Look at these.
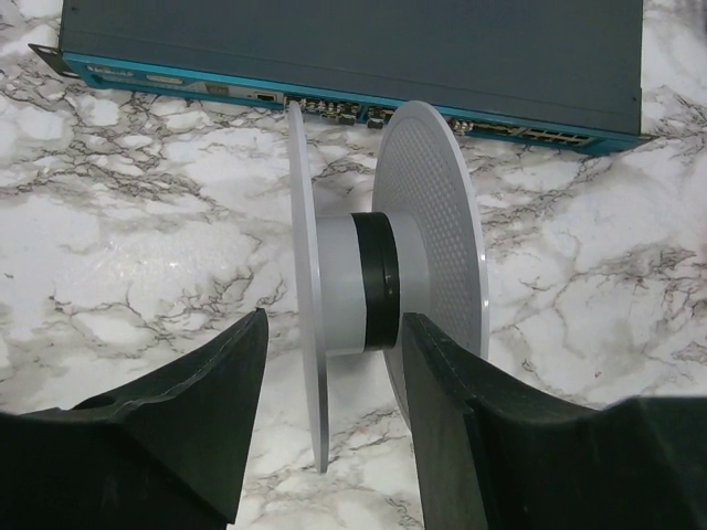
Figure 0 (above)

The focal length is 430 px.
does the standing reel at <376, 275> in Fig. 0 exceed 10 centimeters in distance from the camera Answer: Yes.
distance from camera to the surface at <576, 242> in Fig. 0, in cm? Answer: Approx. 39.0 centimeters.
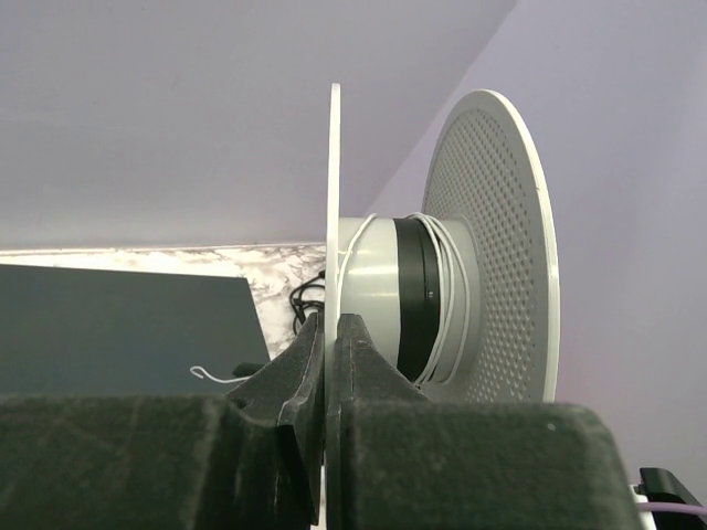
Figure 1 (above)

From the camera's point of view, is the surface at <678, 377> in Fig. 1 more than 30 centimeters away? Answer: Yes.
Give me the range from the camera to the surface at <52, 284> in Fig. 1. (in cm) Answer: Approx. 60.5 centimeters.
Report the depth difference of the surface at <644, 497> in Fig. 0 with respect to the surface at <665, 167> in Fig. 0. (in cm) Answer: Approx. -37.6 centimeters.
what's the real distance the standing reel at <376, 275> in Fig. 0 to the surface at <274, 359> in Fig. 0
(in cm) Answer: Approx. 16.4 centimeters.
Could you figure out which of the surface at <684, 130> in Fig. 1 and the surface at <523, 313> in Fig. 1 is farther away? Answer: The surface at <684, 130> in Fig. 1.
